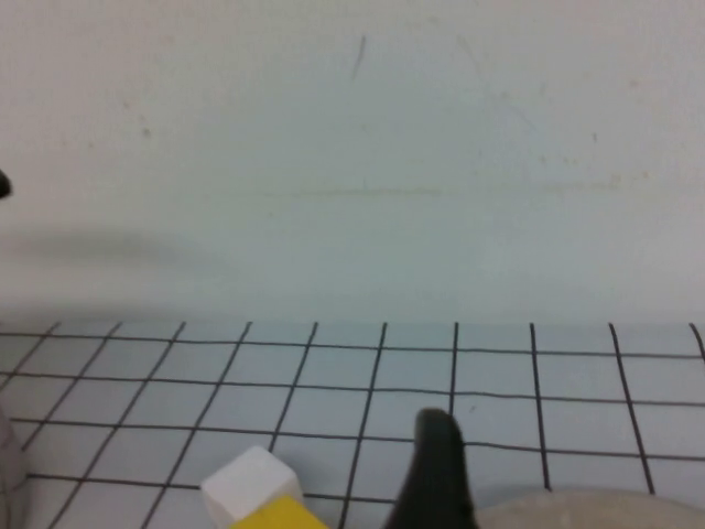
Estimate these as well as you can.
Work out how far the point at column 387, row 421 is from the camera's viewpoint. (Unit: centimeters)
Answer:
roughly 44cm
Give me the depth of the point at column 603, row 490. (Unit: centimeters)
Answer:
roughly 37cm
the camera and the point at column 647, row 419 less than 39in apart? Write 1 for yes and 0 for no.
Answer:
1
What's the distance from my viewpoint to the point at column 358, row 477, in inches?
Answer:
roughly 16in
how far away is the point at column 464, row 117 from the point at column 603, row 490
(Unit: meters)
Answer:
roughly 0.24m
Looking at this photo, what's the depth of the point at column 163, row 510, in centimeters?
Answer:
roughly 40cm
